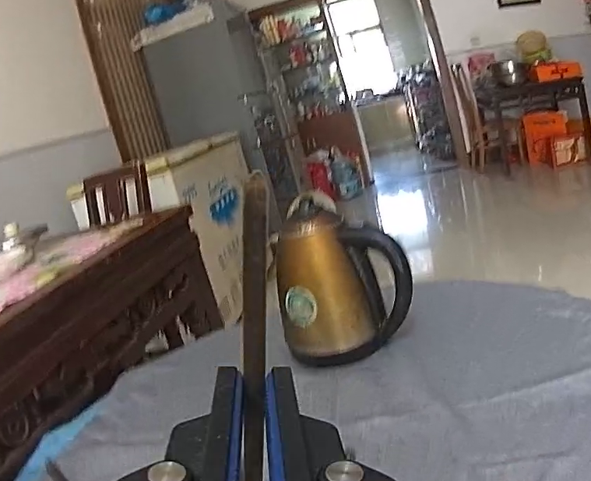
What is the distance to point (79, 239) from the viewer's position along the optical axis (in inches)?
41.30

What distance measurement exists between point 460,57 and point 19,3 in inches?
153.66

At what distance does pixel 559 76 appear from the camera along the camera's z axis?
3.495m

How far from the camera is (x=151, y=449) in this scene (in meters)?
0.564

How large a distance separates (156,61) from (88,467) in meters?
3.032

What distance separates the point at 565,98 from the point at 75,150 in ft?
13.004

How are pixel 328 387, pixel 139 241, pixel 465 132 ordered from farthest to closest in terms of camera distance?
pixel 465 132, pixel 139 241, pixel 328 387

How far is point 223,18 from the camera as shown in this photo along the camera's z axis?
9.708 ft

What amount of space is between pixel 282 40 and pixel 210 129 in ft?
6.638

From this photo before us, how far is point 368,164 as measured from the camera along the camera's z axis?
16.000 feet

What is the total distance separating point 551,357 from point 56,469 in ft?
2.190

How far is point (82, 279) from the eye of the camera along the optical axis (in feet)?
2.511

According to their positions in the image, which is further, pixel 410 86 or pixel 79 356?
pixel 410 86

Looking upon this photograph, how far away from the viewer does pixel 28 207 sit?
6.209 ft

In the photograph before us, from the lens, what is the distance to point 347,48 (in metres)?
4.762

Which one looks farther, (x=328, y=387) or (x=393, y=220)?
(x=393, y=220)

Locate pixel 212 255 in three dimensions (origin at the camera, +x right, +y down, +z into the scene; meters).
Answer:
(-0.378, 0.068, 2.177)

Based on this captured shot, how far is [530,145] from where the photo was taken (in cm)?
396.5

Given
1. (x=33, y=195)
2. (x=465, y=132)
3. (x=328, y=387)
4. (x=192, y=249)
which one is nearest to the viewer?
(x=328, y=387)

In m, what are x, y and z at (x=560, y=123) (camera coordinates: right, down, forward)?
(2.412, -1.056, 3.770)

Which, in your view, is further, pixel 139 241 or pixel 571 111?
pixel 571 111

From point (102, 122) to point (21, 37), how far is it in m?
0.736

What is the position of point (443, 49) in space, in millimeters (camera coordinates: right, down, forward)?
(1498, -1885, 4337)
